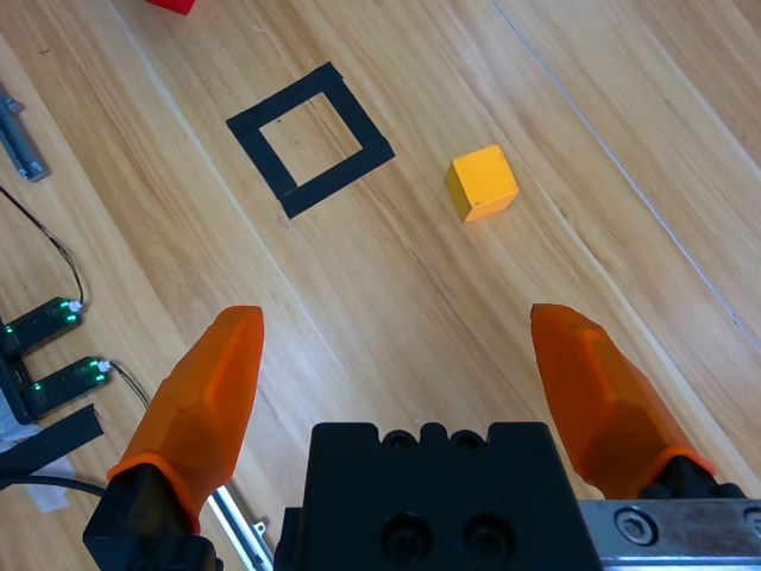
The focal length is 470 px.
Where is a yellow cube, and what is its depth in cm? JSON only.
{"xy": [482, 184], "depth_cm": 34.3}
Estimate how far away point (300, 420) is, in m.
0.352
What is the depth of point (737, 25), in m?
0.410
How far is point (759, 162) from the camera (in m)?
0.391
